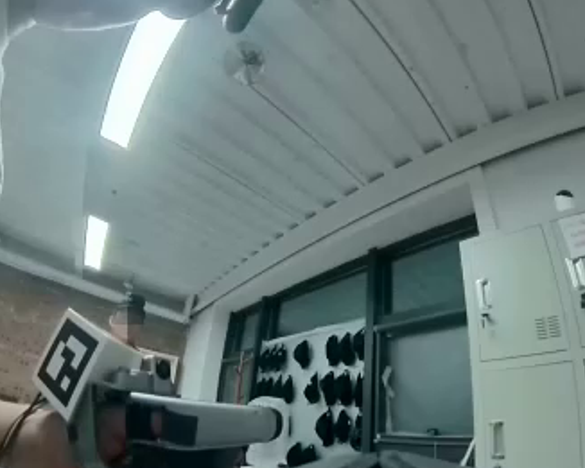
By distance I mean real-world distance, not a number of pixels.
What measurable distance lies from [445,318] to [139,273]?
165.41 inches

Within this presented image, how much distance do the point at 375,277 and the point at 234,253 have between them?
1.833m

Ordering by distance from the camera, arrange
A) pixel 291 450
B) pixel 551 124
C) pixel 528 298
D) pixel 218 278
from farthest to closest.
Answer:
pixel 218 278 → pixel 291 450 → pixel 551 124 → pixel 528 298

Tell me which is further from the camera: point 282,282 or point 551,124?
point 282,282

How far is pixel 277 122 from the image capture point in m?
1.884

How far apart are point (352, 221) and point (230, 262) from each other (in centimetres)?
186.2

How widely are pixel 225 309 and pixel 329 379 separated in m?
2.439

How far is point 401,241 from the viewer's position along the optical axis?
212.6cm

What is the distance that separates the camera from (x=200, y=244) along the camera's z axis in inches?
128.26

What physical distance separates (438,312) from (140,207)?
288.3cm

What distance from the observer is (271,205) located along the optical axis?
255.1cm

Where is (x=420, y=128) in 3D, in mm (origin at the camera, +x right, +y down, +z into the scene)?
(776, -730, 1663)

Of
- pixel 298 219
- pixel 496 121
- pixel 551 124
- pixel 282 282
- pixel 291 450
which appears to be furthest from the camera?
pixel 282 282

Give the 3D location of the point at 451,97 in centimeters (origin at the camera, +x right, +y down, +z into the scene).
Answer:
(86.3, -87.4, 144.2)

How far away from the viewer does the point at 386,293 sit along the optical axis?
2.038m

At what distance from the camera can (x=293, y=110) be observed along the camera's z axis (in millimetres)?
1788

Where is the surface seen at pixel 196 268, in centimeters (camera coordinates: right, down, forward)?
(-128.4, 40.8, 372.6)

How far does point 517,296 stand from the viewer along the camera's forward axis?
0.596 m

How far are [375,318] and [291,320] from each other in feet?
4.351

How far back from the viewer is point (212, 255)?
3.419 m

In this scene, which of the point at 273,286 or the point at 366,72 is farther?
the point at 273,286

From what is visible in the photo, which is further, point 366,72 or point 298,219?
point 298,219

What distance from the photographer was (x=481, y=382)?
21.58 inches
